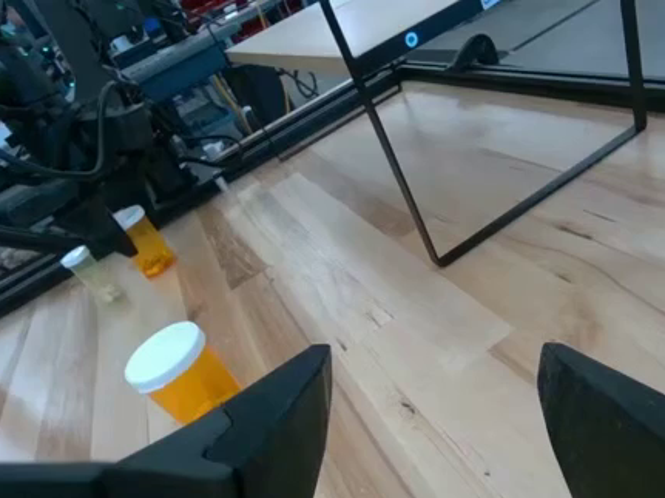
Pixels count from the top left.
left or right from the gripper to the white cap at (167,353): left
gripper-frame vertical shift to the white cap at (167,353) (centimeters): 8 down
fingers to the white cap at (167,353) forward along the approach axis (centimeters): 14
